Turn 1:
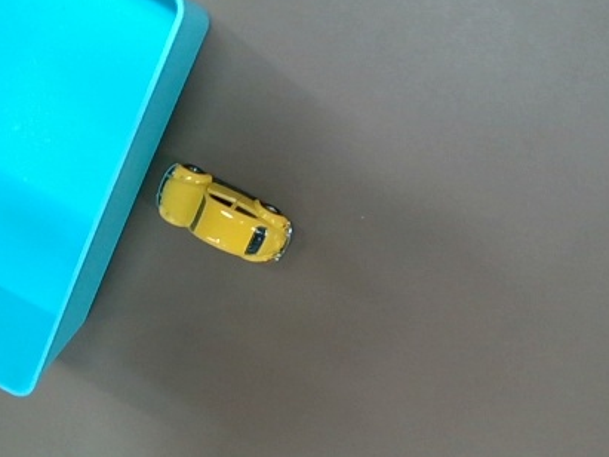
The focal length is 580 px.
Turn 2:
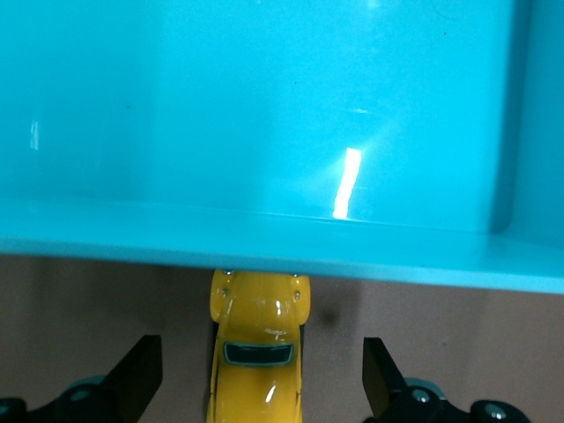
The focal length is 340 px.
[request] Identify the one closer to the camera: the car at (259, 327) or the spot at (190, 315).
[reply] car at (259, 327)
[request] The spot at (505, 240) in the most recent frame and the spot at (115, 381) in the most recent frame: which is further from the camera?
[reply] spot at (505, 240) in the most recent frame
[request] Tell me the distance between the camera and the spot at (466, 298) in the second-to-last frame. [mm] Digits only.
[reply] 479
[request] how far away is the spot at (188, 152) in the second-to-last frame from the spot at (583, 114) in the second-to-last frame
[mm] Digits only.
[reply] 300
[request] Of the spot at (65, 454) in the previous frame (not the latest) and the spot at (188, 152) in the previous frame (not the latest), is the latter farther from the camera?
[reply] no
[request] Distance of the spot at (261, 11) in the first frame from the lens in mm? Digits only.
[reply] 430
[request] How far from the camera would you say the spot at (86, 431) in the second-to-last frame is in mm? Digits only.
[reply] 558
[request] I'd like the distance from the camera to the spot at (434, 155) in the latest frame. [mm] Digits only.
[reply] 181
